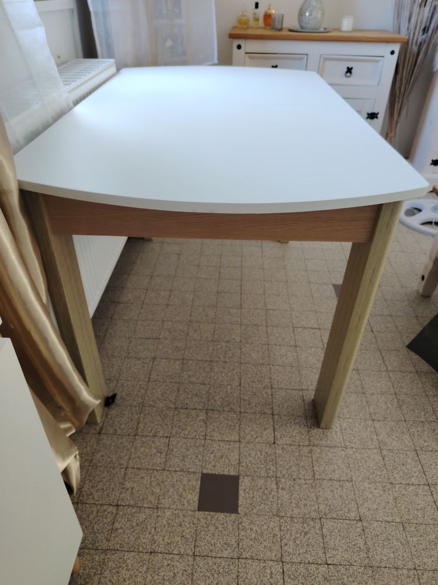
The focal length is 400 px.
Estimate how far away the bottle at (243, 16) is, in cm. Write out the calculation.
Endpoints: (245, 6), (243, 28)
Real size ≈ 12.8 cm
Apparent size = √((245 − 243)² + (28 − 6)²) = 22 px
Depth = focal length × real size / apparent size = 400 × 12.8 / 22 = 232.7 cm
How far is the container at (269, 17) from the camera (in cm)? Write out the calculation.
Endpoints: (270, 5), (265, 28)
Real size ≈ 14.1 cm
Apparent size = √((270 − 265)² + (28 − 5)²) = 24 px
Depth = focal length × real size / apparent size = 400 × 14.1 / 24 = 235.0 cm
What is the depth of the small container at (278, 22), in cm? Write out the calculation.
Endpoints: (277, 13), (277, 30)
Real size ≈ 9.7 cm
Apparent size = 30 − 13 = 17 px
Depth = focal length × real size / apparent size = 400 × 9.7 / 17 = 228.2 cm
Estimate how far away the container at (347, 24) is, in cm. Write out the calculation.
Endpoints: (347, 15), (347, 31)
Real size ≈ 10.2 cm
Apparent size = 31 − 15 = 16 px
Depth = focal length × real size / apparent size = 400 × 10.2 / 16 = 255.0 cm
